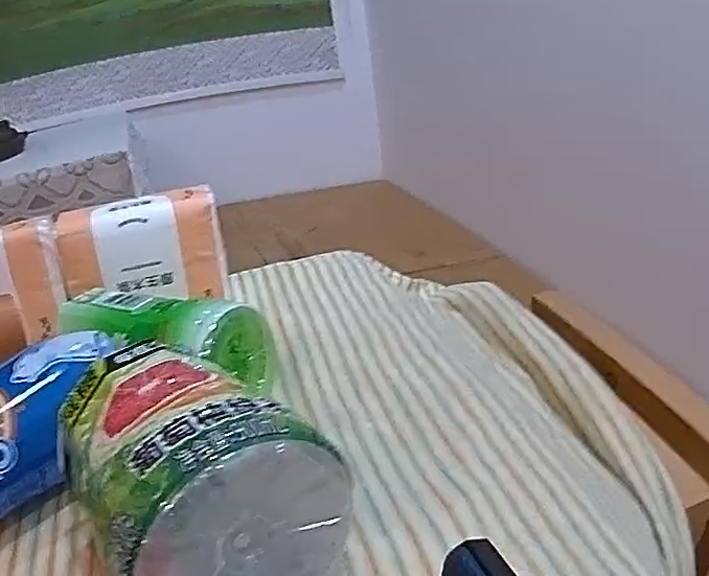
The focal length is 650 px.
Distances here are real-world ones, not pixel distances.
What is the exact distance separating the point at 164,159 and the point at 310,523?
1.674 metres

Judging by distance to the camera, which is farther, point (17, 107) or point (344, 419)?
point (17, 107)

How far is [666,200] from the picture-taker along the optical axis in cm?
87.2

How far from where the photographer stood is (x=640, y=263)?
954 mm

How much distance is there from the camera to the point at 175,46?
64.27 inches

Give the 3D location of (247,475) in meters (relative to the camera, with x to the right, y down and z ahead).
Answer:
(-0.030, 0.054, 0.178)

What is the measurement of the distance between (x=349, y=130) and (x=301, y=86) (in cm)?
19.6

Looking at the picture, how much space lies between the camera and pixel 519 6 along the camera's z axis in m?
1.092

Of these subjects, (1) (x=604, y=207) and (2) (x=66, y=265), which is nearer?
(2) (x=66, y=265)

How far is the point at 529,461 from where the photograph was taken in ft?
0.978

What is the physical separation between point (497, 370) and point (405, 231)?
1147mm

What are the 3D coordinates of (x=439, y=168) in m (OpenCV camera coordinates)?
(0.218, -0.294, 1.579)

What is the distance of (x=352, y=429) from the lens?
12.73 inches

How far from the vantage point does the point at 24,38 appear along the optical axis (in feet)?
4.852

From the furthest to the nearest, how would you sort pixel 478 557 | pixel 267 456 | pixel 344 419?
pixel 344 419 > pixel 267 456 > pixel 478 557

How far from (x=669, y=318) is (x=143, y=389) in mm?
894

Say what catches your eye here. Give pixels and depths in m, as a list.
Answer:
- white wall (663, 56): 0.799 m

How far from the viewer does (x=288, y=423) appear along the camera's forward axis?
0.194 metres
